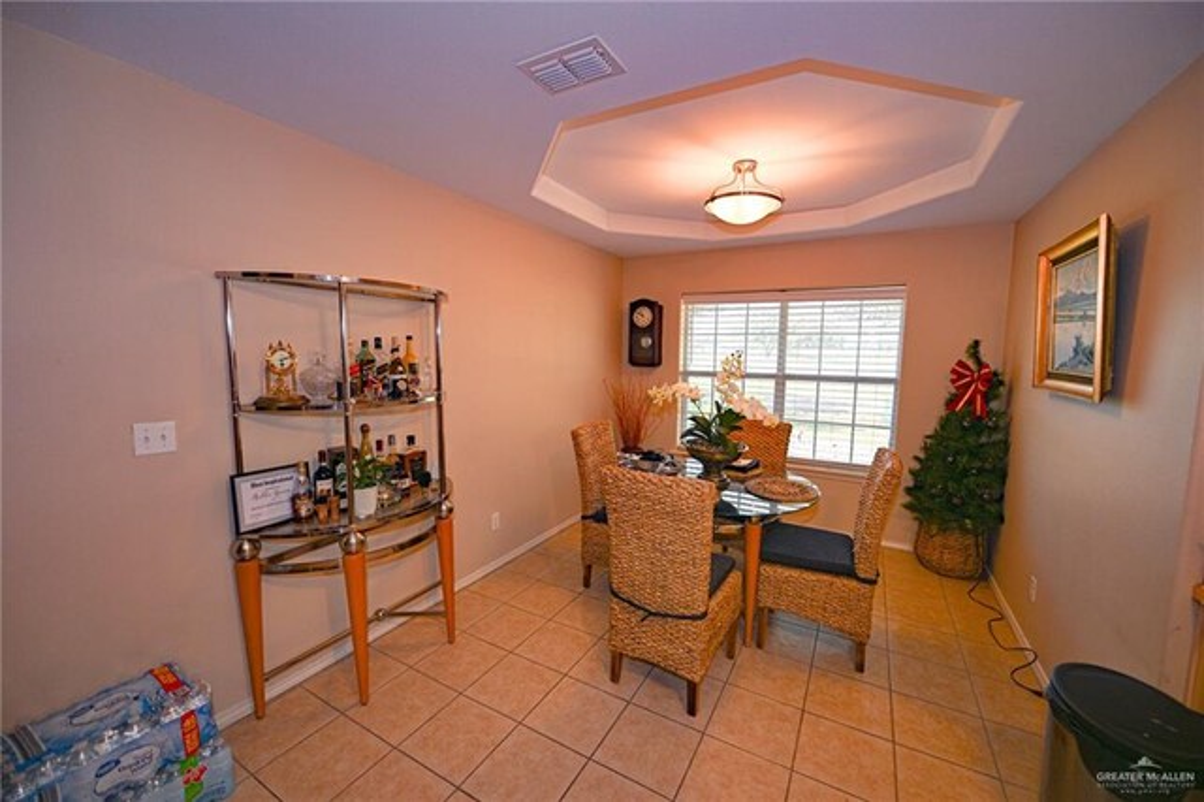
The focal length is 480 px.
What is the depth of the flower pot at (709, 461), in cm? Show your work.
Endpoints: (683, 449), (742, 449)
Actual size ≈ 33.2 cm
Size in the image = 742 − 683 = 59 px
Depth = focal length × actual size / size in the image = 480 × 33.2 / 59 = 270.1 cm
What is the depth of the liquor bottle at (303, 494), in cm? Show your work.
Endpoints: (300, 461), (303, 521)
Actual size ≈ 24.9 cm
Size in the image = √((303 − 300)² + (521 − 461)²) = 60 px
Depth = focal length × actual size / size in the image = 480 × 24.9 / 60 = 199.2 cm
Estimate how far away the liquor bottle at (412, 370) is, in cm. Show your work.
Endpoints: (407, 334), (414, 398)
Actual size ≈ 32.1 cm
Size in the image = √((414 − 407)² + (398 − 334)²) = 64 px
Depth = focal length × actual size / size in the image = 480 × 32.1 / 64 = 240.8 cm
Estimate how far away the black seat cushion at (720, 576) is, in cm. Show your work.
Endpoints: (716, 553), (712, 595)
Actual size ≈ 19.9 cm
Size in the image = √((716 − 712)² + (595 − 553)²) = 42 px
Depth = focal length × actual size / size in the image = 480 × 19.9 / 42 = 227.4 cm
